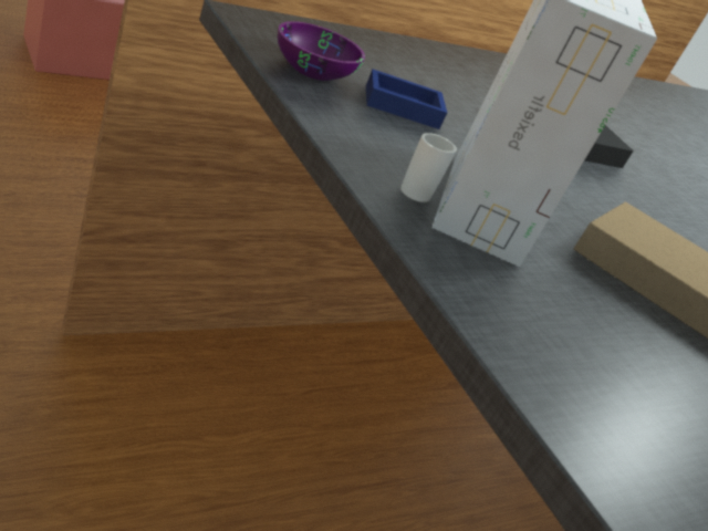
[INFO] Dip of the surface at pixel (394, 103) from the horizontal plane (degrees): 90
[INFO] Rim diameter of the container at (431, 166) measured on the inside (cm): 2.8
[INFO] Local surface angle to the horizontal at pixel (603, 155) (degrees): 90
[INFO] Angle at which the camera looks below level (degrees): 32
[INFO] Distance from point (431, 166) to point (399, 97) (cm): 18.8
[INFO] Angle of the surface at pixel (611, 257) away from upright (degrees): 0
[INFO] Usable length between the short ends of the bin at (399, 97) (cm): 7.3
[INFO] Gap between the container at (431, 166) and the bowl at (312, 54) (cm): 17.9
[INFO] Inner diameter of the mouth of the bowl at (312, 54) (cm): 9.5
